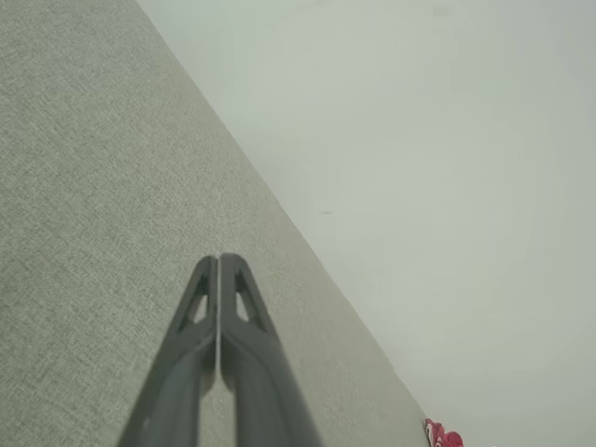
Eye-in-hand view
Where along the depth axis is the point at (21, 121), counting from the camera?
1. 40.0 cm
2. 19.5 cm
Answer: 2
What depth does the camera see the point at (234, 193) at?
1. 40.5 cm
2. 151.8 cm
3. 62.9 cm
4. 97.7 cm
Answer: 1
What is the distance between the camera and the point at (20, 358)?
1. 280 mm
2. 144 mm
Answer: 2
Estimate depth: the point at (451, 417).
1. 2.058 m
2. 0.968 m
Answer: 2
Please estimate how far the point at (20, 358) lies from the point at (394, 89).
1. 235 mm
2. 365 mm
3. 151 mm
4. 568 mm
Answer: 4
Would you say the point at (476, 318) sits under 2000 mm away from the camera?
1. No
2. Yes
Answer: 2
